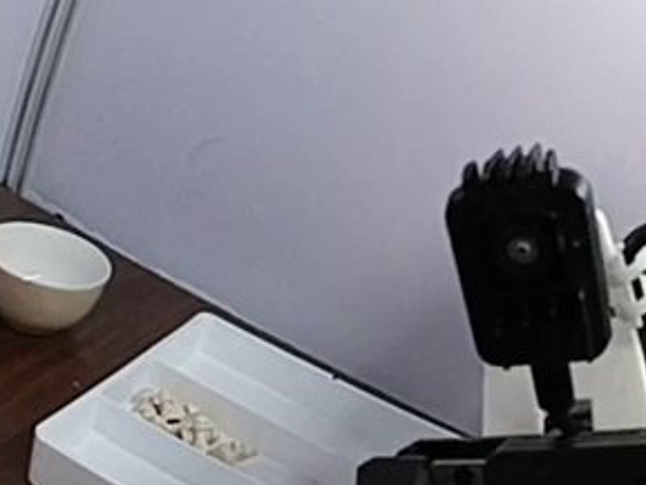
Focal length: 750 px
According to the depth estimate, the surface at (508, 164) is 0.178 metres from the camera.
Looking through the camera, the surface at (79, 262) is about 0.662 metres away.
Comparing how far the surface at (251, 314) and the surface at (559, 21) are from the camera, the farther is the surface at (251, 314).
